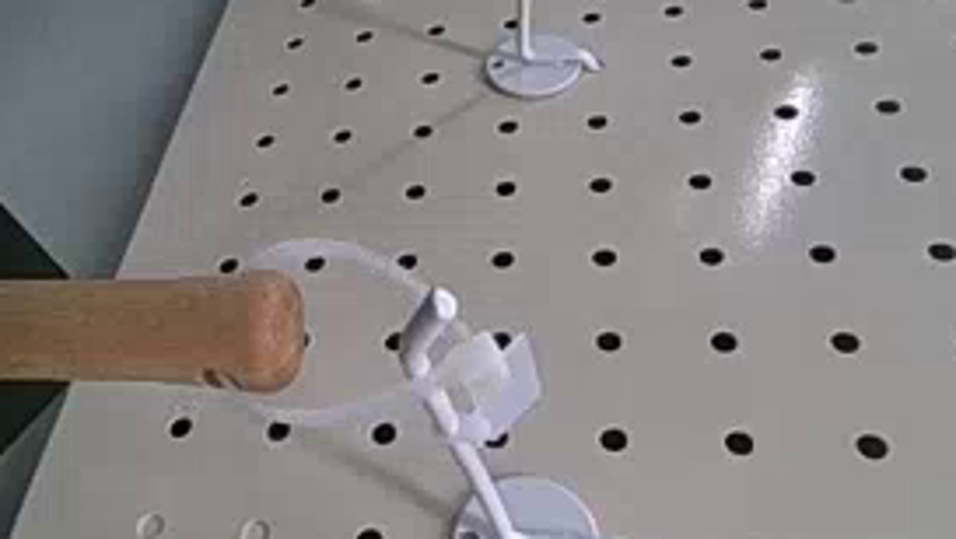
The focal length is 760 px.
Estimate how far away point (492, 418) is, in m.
0.122
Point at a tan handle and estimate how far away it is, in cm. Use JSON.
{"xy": [187, 330], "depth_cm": 10.5}
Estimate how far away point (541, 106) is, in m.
0.259
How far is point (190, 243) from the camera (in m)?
0.252
